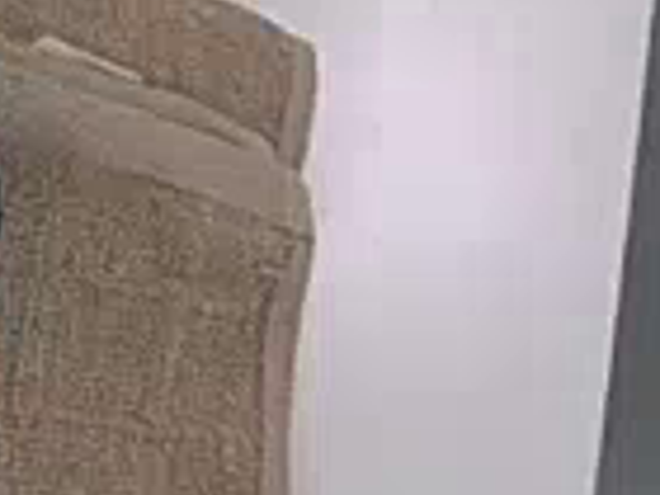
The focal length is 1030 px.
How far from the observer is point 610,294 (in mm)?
376

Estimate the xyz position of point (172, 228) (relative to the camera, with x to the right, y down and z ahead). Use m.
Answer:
(-0.039, -0.005, 0.253)

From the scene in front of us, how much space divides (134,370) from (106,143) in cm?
5.5

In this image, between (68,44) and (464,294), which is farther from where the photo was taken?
(464,294)

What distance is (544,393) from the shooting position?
347 millimetres

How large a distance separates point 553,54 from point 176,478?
0.725 feet

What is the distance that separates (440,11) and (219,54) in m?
0.103

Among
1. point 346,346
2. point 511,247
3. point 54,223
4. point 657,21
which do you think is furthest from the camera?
point 657,21

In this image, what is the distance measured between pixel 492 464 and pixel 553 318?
0.194ft

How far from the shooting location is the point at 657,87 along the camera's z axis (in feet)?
6.128

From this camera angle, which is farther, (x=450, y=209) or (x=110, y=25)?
(x=450, y=209)

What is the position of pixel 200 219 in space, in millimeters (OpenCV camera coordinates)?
(-32, -7, 257)

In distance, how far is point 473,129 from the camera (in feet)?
1.151

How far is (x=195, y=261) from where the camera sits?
0.845 ft

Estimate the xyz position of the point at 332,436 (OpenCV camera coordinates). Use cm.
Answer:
(0.1, 5.3, 29.4)

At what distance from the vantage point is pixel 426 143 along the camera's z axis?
33.7 centimetres

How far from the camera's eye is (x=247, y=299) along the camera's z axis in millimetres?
267

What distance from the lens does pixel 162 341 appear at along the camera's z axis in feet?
0.832

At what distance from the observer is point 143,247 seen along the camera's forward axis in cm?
25.0

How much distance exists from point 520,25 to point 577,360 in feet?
0.407

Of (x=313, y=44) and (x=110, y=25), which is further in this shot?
(x=313, y=44)

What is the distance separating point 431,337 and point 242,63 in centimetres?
10.4

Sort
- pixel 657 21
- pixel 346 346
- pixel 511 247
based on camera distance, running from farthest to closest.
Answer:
pixel 657 21
pixel 511 247
pixel 346 346
